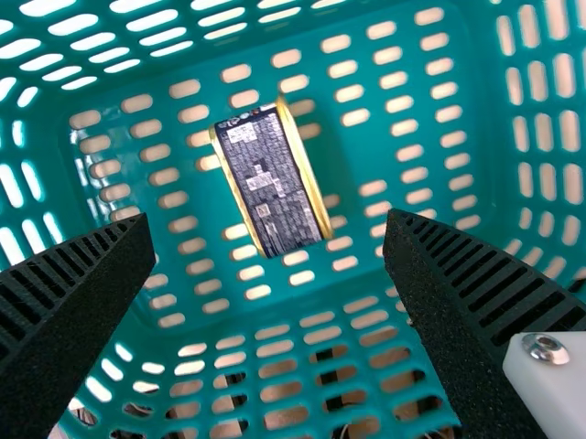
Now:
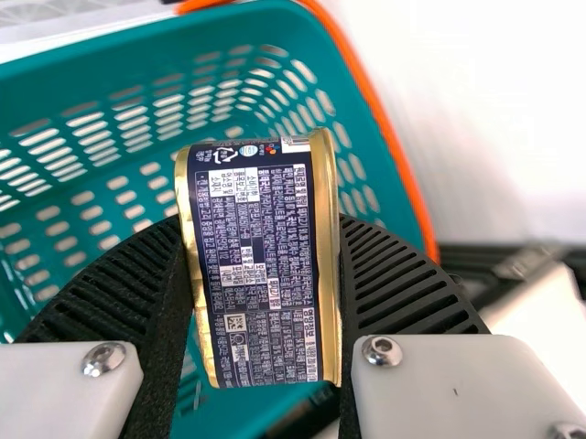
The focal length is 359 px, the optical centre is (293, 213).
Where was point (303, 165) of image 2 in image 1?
moved
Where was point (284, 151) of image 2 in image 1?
moved
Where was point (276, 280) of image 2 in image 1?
moved
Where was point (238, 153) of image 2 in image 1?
moved
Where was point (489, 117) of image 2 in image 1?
out of view
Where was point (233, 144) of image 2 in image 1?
moved
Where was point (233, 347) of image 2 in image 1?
moved
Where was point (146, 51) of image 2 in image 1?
out of view
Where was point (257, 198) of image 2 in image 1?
moved
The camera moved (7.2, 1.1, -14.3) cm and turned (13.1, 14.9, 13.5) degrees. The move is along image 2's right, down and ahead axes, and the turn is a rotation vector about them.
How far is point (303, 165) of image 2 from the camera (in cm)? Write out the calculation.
Same point in image 1: it moved, so can't triangulate
Depth ~ 10.7 cm
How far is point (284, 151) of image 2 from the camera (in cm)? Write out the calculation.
Same point in image 1: it moved, so can't triangulate
Depth ~ 10.7 cm
